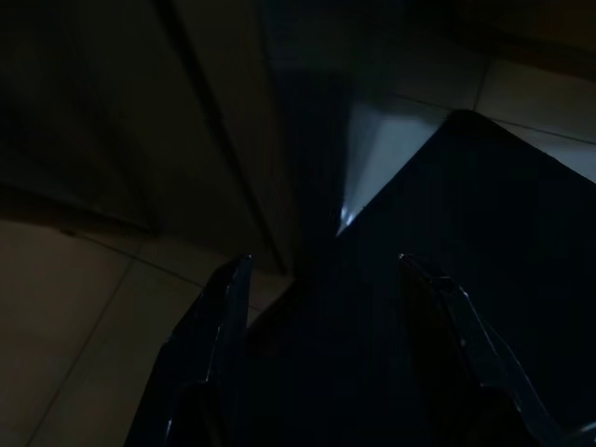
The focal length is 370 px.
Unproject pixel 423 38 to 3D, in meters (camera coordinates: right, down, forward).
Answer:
(0.283, -0.413, 0.834)

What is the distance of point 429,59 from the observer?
0.815 meters

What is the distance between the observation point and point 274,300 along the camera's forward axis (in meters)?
0.633

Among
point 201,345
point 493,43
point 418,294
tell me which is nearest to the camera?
point 201,345

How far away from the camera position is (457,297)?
82 mm

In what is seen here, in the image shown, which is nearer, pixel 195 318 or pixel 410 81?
pixel 195 318

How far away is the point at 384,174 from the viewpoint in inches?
27.95

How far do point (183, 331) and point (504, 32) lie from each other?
3.071 ft

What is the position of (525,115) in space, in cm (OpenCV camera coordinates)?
(47.0, -22.0, 76.1)

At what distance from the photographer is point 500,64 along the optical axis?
80.0 cm

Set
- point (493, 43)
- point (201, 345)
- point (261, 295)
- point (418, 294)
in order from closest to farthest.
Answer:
point (201, 345) < point (418, 294) < point (261, 295) < point (493, 43)

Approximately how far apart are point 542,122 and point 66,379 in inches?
40.56

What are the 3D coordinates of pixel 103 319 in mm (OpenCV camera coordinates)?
(-357, 180, 678)

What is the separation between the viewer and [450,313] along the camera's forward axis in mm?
78

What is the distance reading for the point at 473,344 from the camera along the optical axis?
0.235 ft

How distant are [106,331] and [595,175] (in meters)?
0.955

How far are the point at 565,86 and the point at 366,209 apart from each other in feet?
1.698

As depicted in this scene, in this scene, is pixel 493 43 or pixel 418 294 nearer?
pixel 418 294

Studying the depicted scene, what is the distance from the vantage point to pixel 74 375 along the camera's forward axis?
2.112 ft

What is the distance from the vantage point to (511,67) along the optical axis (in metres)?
0.795

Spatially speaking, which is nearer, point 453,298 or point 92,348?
point 453,298

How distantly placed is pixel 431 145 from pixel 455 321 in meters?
0.721
